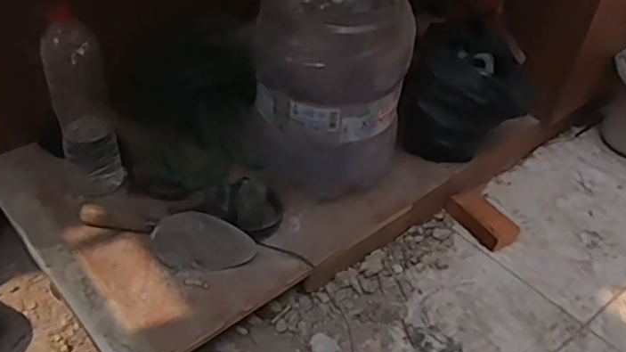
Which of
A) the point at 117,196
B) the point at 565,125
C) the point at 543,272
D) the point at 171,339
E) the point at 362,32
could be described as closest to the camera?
the point at 171,339

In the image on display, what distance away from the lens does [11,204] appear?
0.899 meters

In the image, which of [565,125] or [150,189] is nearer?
[150,189]

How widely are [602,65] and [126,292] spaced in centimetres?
105.5

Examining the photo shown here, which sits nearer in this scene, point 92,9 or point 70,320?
point 70,320

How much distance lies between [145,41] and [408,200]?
0.572 m

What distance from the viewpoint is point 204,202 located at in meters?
0.890

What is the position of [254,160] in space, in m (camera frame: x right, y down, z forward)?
(-0.108, -0.027, 1.013)

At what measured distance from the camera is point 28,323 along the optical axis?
32.26 inches

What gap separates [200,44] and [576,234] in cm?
78.7

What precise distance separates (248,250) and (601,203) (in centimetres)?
72.1

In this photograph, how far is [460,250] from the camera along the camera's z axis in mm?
1019

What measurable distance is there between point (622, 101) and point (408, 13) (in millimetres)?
656

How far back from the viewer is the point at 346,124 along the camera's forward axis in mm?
858

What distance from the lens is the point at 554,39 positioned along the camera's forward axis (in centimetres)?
119.0

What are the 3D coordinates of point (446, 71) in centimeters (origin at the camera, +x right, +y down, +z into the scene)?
(22.2, -17.5, 99.1)

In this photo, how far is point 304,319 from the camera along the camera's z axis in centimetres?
86.4

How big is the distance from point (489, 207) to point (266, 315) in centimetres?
46.5

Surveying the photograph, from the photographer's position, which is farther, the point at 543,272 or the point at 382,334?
the point at 543,272

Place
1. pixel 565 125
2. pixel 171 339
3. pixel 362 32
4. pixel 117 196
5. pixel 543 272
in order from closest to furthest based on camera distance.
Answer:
pixel 171 339 < pixel 362 32 < pixel 117 196 < pixel 543 272 < pixel 565 125

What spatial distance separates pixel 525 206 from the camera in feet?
3.689

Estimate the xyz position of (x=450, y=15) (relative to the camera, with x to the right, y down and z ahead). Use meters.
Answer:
(0.270, -0.321, 1.181)

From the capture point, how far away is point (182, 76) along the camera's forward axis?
107.7 cm
